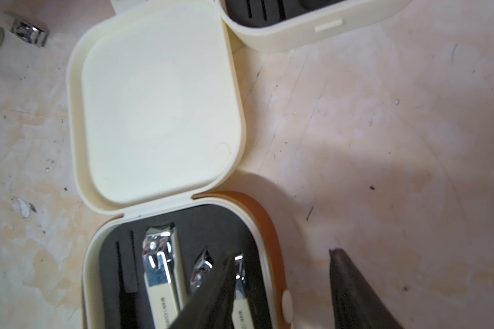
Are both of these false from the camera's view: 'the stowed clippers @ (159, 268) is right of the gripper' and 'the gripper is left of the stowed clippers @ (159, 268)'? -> yes
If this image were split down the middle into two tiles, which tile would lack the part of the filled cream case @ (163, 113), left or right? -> right
